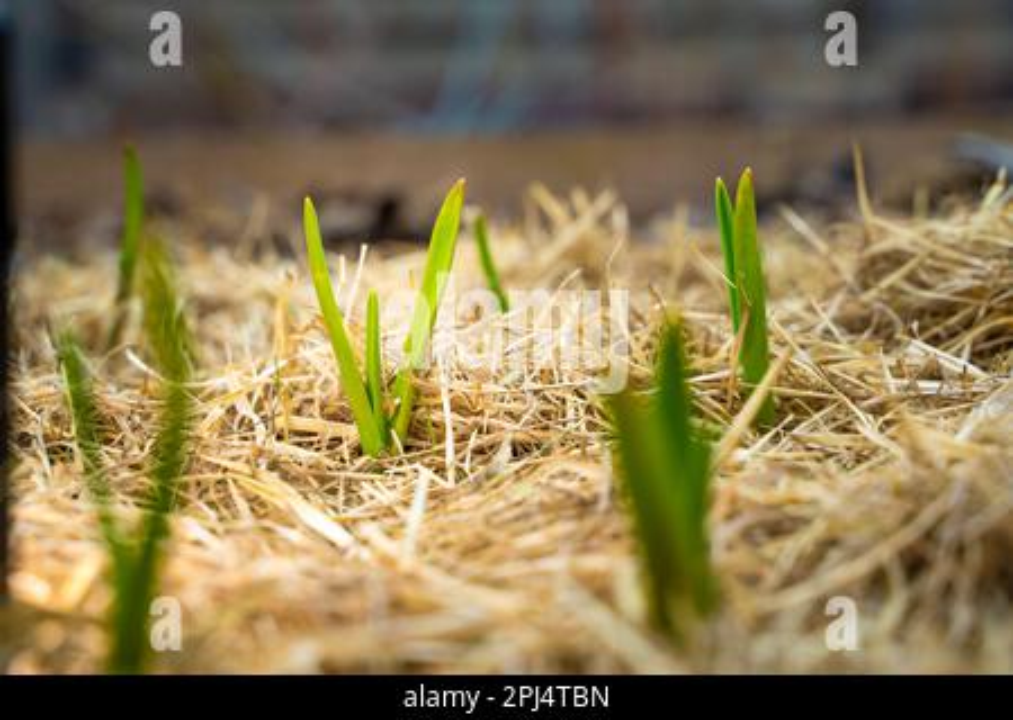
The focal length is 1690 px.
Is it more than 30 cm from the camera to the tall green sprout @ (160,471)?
yep
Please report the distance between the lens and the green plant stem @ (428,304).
about 54.0 cm
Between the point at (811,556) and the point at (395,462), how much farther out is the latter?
about 10.5 cm
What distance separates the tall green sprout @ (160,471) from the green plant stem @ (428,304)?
about 15.3 cm
